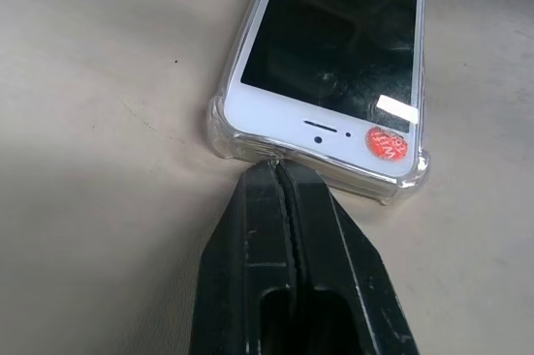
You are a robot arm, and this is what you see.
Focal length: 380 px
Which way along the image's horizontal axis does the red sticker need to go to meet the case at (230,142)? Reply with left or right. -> left
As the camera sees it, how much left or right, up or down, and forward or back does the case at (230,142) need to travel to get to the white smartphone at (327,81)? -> 0.028 m right, 0.018 m up, 0.010 m forward
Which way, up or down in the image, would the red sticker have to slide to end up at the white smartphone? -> up
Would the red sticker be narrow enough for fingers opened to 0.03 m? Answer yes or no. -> yes
